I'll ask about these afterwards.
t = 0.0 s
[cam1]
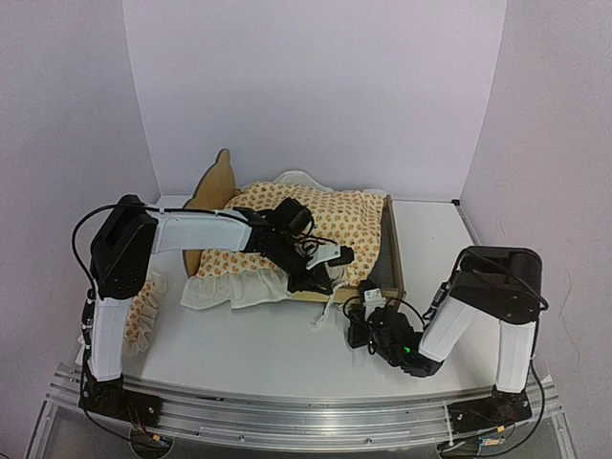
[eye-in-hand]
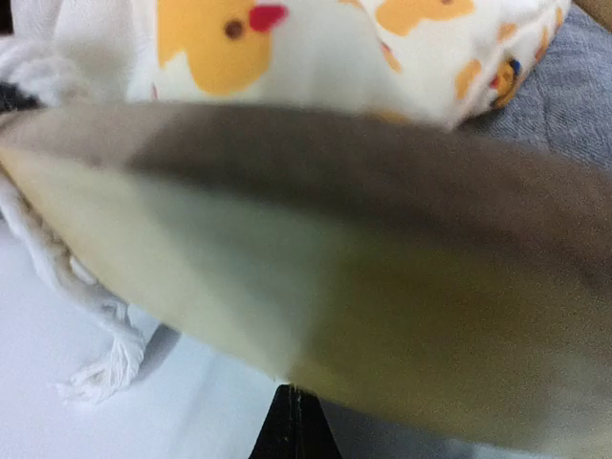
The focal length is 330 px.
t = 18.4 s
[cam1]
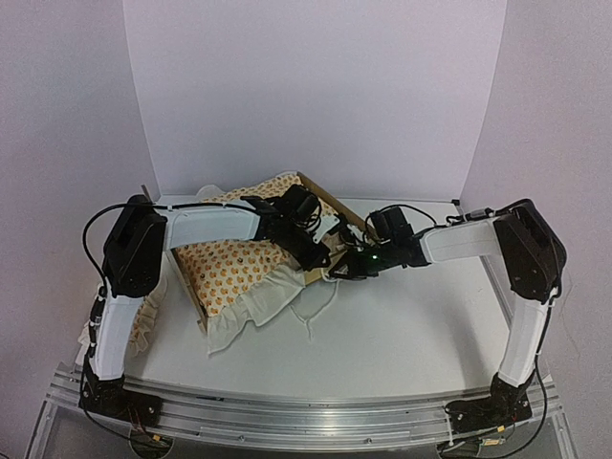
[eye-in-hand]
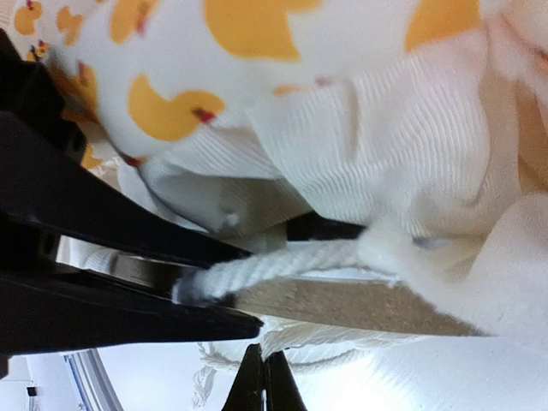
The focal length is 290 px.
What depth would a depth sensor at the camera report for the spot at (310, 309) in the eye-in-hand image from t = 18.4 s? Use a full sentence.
By my estimate, the spot at (310, 309) in the eye-in-hand image from t = 18.4 s is 6.5 centimetres from the camera.
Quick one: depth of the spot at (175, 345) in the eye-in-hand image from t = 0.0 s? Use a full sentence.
The z-distance from the camera to the spot at (175, 345) in the eye-in-hand image from t = 0.0 s is 11.8 centimetres.
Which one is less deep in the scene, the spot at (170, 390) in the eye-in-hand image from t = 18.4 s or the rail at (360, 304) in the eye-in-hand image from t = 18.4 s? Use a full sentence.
In the depth comparison of the spot at (170, 390) in the eye-in-hand image from t = 18.4 s and the rail at (360, 304) in the eye-in-hand image from t = 18.4 s, the closer one is the rail at (360, 304) in the eye-in-hand image from t = 18.4 s.
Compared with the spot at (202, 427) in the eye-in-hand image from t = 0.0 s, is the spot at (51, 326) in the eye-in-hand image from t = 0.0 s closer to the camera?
no
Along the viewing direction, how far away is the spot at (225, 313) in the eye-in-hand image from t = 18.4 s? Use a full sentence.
The z-distance from the camera to the spot at (225, 313) in the eye-in-hand image from t = 18.4 s is 7.3 centimetres.
